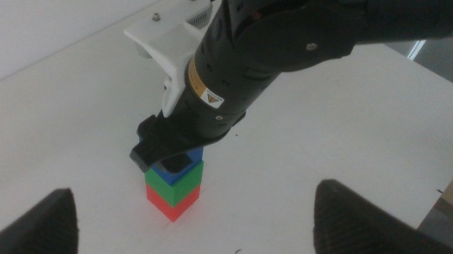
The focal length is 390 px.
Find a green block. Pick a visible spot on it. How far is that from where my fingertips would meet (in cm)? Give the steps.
Where the fingertips would meet: pixel (202, 210), depth ≈ 11.9 cm
Green block: pixel (173, 193), depth ≈ 43.9 cm
Ahead = object depth - fingertip depth = 43.9 - 11.9 = 32.0 cm
Right of the fingertips ≈ -2.3 cm
Down from the fingertips ≈ 5.7 cm
Straight-line distance = √(ahead² + right² + down²) = √(32.0² + (-2.3)² + 5.7²) = 32.6 cm
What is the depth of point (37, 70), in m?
0.708
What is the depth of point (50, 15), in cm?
64.5
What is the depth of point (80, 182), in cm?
56.0
